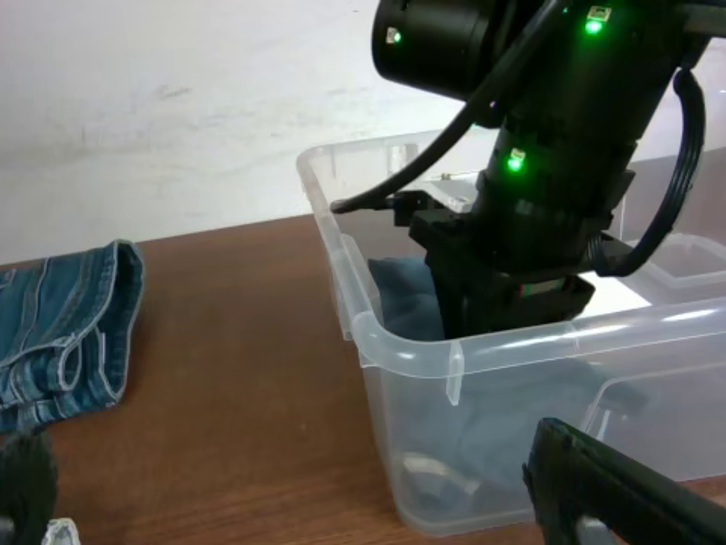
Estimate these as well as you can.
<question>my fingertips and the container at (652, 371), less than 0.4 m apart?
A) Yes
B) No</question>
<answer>A</answer>
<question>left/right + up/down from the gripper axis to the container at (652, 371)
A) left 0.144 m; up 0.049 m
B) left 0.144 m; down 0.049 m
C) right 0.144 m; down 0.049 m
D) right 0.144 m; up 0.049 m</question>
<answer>C</answer>
